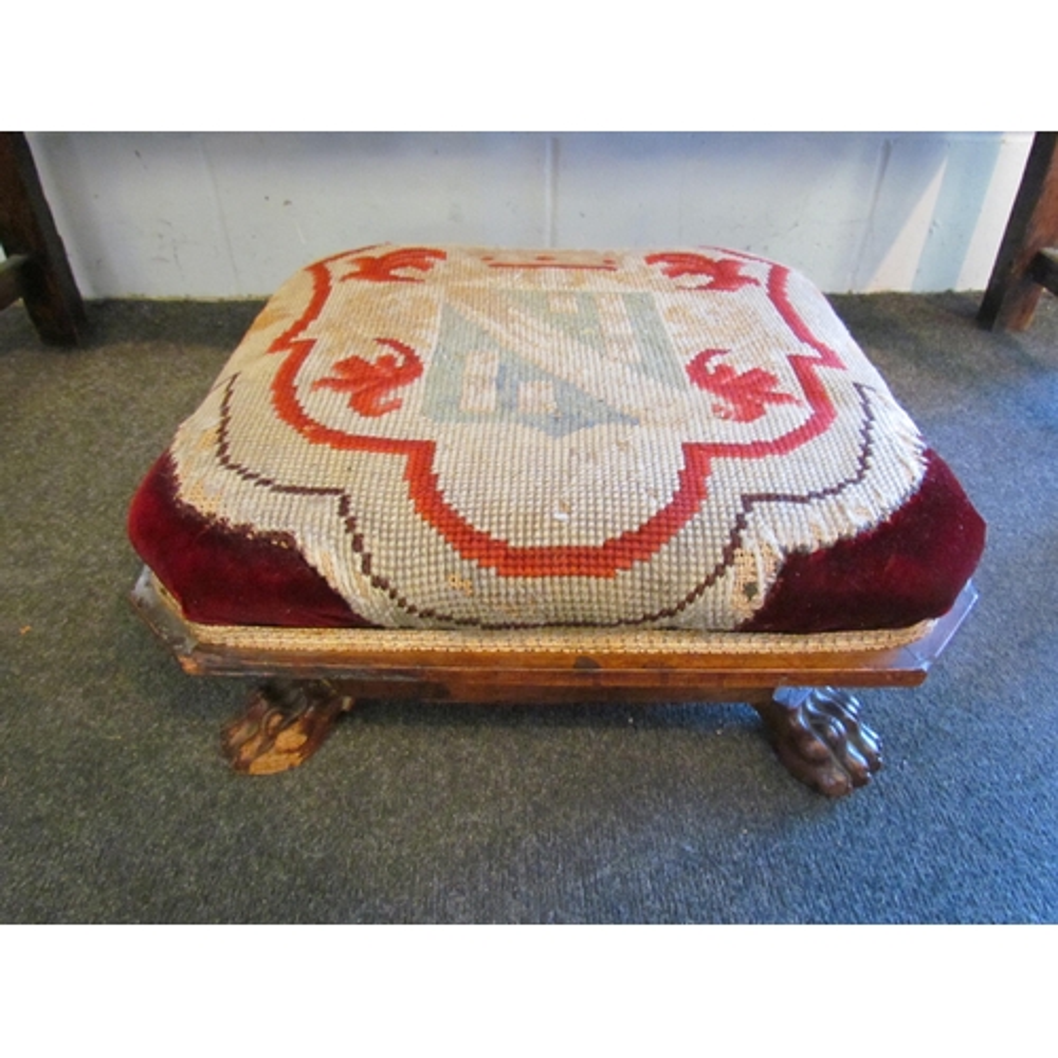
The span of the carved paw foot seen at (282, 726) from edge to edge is 0.041 metres.
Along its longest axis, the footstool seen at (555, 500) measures 0.366 metres.
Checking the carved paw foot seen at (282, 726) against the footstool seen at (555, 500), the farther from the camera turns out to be the carved paw foot.
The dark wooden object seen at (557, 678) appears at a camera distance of 0.548 metres.
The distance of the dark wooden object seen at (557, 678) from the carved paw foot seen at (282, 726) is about 0.148 metres.
